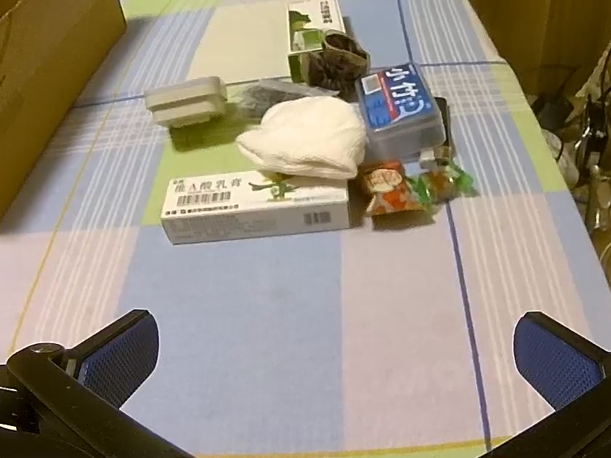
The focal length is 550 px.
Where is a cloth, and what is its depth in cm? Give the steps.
Location: (315, 137)
Edges: (249, 130), (366, 141)
Size in the image = √((366 − 249)² + (141 − 130)²) = 118 px
Physical size ≈ 8.3 cm
Distance = focal length × physical size ÷ size in the image = 550 × 8.3 ÷ 118 = 38.7 cm
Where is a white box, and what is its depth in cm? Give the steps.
Location: (238, 205)
Edges: (161, 212), (348, 195)
Size in the image = √((348 − 161)² + (212 − 195)²) = 188 px
Physical size ≈ 12.7 cm
Distance = focal length × physical size ÷ size in the image = 550 × 12.7 ÷ 188 = 37.2 cm
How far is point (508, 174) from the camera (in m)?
0.393
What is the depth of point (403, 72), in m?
0.434
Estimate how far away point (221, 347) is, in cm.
30.9
